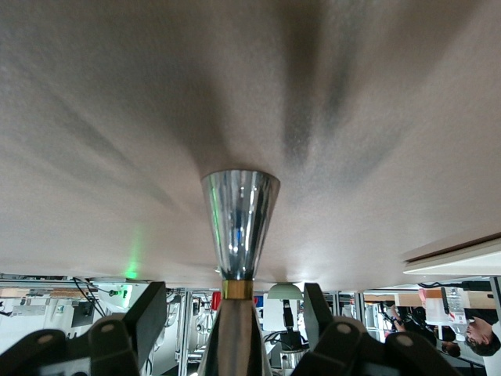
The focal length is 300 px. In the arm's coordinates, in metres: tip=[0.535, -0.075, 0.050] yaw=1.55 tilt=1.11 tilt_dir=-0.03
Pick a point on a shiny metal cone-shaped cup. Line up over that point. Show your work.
Shiny metal cone-shaped cup: at (239, 220)
Spot straight below the gripper: (235, 201)
Gap right in the picture ≈ 0.005 m
Gap up in the picture ≈ 0.041 m (measured parallel to the ground, though from here the point appears below the landing spot)
Picture right, in the arm's axes = (cos(yaw), sin(yaw)) = (cos(1.55), sin(1.55)) = (0.021, 1.000)
Picture up, in the arm's axes = (-sin(yaw), cos(yaw)) = (-1.000, 0.021)
Move = gap right · picture right + gap up · picture up = 0.005 · (0.021, 1.000) + 0.041 · (-1.000, 0.021) = (-0.041, 0.006) m
Target = tip + move = (0.535, -0.075) + (-0.041, 0.006) = (0.494, -0.069) m
Length of the move = √((-0.041)² + 0.006²) = 0.041 m
Lined up before moving (within 0.02 m)? 0.041 ≥ 0.02, so no
